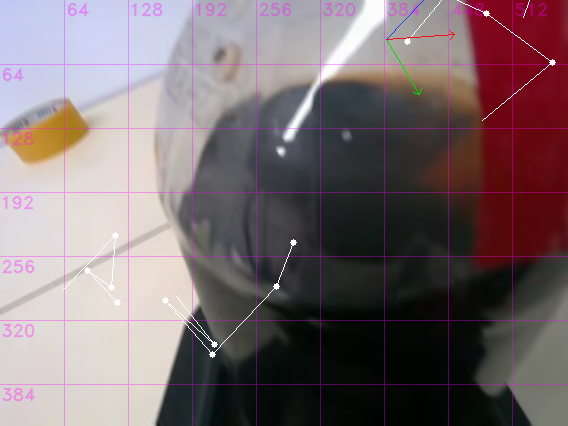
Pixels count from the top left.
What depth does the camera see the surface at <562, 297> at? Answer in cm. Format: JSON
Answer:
{"answer_cm": 16.6}
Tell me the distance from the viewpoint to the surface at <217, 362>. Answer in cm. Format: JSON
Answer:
{"answer_cm": 6.5}
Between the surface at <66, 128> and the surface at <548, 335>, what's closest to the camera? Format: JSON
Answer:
{"answer": "surface at <548, 335>"}
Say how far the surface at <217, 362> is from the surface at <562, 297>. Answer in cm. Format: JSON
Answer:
{"answer_cm": 17.7}
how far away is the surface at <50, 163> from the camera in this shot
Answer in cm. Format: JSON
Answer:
{"answer_cm": 40.9}
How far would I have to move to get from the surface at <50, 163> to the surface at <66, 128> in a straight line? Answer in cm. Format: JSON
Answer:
{"answer_cm": 4.7}
